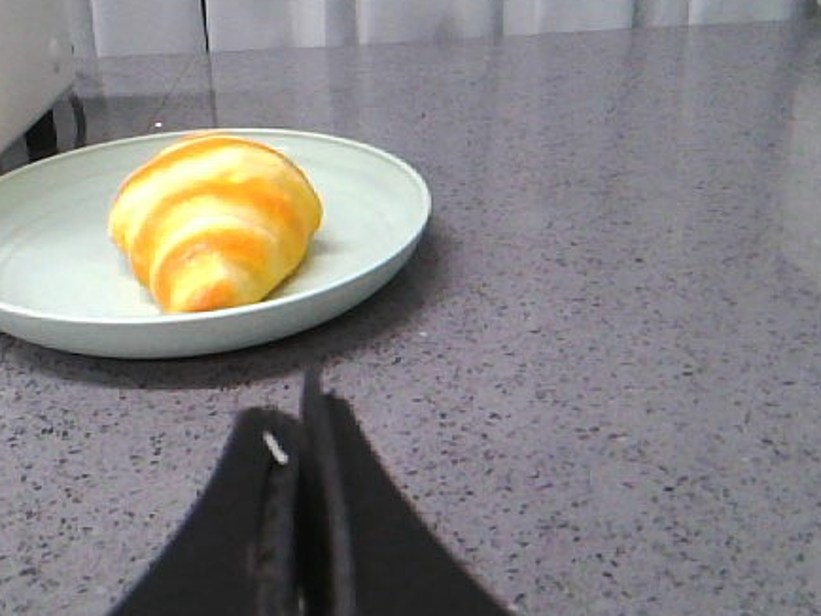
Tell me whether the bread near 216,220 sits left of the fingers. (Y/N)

Y

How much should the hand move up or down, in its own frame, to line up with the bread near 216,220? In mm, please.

Down by 45mm.

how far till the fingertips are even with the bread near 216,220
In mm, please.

Roughly 212mm.

